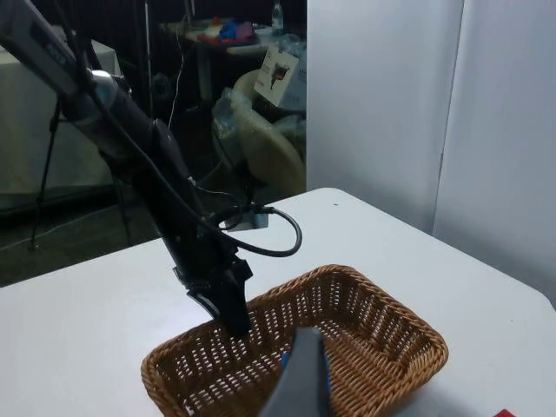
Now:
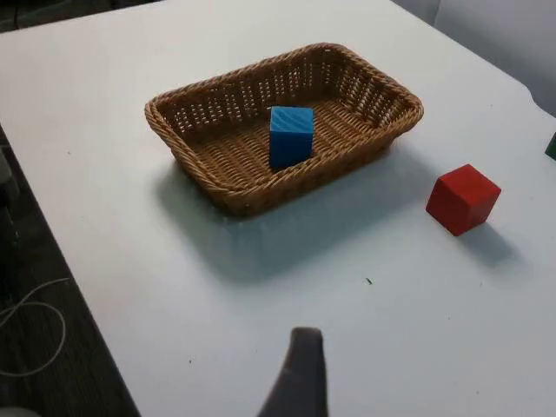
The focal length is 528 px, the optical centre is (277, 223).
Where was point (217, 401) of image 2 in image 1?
out of view
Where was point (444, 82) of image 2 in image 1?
[458, 297]
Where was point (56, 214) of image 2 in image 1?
out of view
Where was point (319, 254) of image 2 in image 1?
out of view
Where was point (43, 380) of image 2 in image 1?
out of view
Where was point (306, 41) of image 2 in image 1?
[310, 258]
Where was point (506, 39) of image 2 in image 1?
[513, 246]
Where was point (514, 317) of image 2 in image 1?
out of view
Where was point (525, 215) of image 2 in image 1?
out of view
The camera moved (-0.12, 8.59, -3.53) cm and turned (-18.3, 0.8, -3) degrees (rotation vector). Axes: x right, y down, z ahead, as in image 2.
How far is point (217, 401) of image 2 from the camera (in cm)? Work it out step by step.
In image 1: out of view, so can't triangulate
Estimated depth ≈ 43.8 cm
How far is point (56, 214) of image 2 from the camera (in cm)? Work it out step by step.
In image 1: out of view, so can't triangulate
Estimated depth ≈ 57.1 cm
